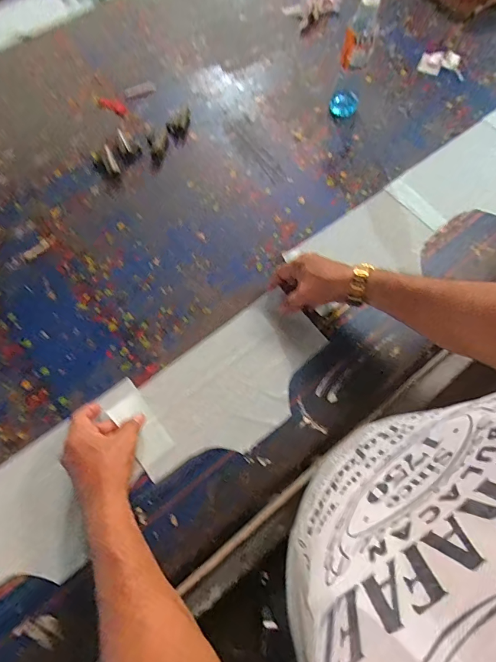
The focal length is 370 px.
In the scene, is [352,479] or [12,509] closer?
[352,479]

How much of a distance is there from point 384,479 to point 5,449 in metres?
0.499

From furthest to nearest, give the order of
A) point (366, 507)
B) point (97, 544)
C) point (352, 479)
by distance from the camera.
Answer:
point (97, 544) > point (352, 479) > point (366, 507)

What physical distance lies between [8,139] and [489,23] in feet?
3.252

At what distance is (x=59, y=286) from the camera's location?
0.614 m

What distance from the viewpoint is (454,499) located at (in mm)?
231

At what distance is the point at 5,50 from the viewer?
0.857 m

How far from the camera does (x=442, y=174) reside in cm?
72.7

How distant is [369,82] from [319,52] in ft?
0.483

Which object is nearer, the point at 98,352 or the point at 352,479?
the point at 352,479

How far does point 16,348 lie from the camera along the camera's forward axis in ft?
1.861

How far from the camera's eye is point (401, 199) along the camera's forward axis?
0.687m

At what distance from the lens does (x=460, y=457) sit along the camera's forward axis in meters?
0.259

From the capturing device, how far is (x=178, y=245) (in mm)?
640

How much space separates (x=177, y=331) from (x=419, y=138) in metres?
0.618

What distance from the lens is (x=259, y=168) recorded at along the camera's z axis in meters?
0.713

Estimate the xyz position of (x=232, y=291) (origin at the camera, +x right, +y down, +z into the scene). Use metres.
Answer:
(-0.025, -0.063, 0.593)

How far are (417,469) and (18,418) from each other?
52.0 cm

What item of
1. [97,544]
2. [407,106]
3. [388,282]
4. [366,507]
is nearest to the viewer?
[366,507]

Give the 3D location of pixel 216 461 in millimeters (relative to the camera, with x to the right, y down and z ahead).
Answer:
(-44, 180, 510)

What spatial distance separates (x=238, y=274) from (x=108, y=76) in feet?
1.943

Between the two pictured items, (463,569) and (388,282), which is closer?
(463,569)

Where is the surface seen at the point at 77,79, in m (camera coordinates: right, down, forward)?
(-0.376, -0.555, 0.813)
